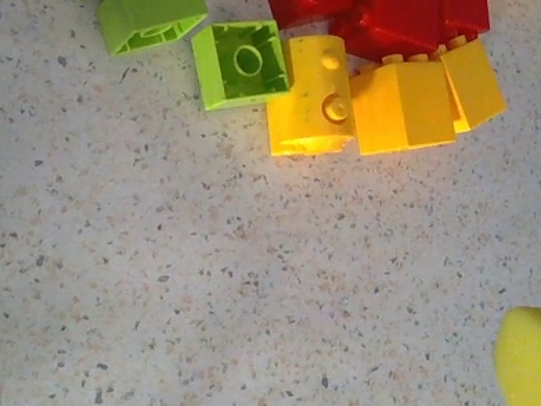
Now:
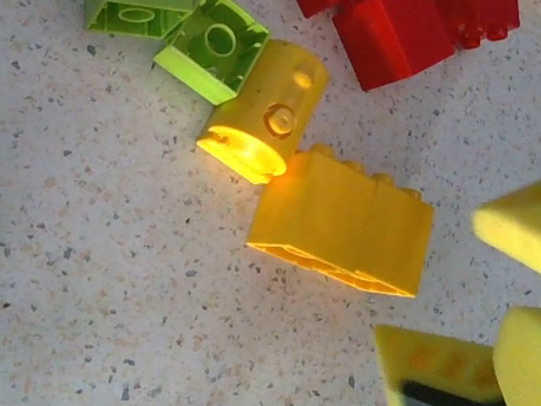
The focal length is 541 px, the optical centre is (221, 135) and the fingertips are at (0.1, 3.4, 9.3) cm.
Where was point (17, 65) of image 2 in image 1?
out of view
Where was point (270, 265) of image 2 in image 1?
[242, 269]
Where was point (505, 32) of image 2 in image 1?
[476, 36]
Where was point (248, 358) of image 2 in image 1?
[221, 360]
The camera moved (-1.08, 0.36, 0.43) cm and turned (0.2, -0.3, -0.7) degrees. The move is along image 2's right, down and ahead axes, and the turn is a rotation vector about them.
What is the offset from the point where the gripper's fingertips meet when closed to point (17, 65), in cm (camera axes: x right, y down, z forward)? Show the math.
Same point in image 1: out of view, so can't triangulate
Estimated depth ≈ 19.0 cm
Right of the camera = (x - centre x) · depth / focal length = (17 - 221) · 19.0 / 541 = -7.2 cm
Down from the camera = (y - centre y) · depth / focal length = (65 - 135) · 19.0 / 541 = -2.5 cm
From the fingertips = (right, down, depth) - fingertips = (-7.2, -2.5, 19.0) - (0.1, 3.4, 9.3) = (-7.3, -5.9, 9.7) cm
If I closed now, would that point be between the fingertips? no
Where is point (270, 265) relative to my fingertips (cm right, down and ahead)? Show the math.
Same point in image 1: (242, 269)
Lens distortion: small
Corrected for the turn = (242, 269) rotated by (-0.2, 0.3, 0.7) degrees = (243, 271)
Shift in x = 243 - 270 = -27 px
Pixels from centre = 243 - 221 = 22 px
Depth = (focal length · move right - pixels from centre · move ahead) / shift = (541 · (-1.08) - 22 · 0.43) / (-27) = (-584.28 - 9.46) / (-27) = -593.74 / (-27) = 22.0 cm
Right of the camera = (x - centre x) · depth / focal length = (270 - 221) · 22.0 / 541 = 2.0 cm
Down from the camera = (y - centre y) · depth / focal length = (265 - 135) · 22.0 / 541 = 5.3 cm
From the fingertips = (right, down, depth) - fingertips = (2.0, 5.3, 22.0) - (0.1, 3.4, 9.3) = (1.9, 1.9, 12.7) cm
If I closed now, would that point be between the fingertips? no
